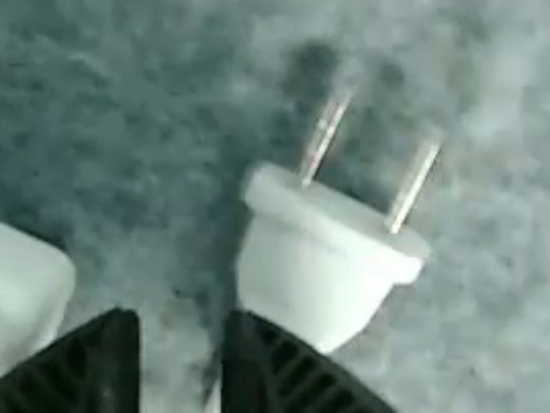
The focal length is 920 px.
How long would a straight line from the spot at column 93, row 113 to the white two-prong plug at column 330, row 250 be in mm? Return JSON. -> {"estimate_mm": 35}
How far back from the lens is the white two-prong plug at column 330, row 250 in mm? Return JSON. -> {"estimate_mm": 116}
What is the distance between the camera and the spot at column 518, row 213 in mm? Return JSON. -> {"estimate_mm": 121}
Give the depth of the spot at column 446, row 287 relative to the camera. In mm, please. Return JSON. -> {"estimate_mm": 123}
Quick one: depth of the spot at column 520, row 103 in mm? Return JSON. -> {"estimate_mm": 117}
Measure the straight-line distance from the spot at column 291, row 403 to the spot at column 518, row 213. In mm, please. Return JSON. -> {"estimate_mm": 39}
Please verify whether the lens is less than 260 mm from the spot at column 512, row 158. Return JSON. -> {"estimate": true}
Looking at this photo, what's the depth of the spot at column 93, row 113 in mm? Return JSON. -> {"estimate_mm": 119}
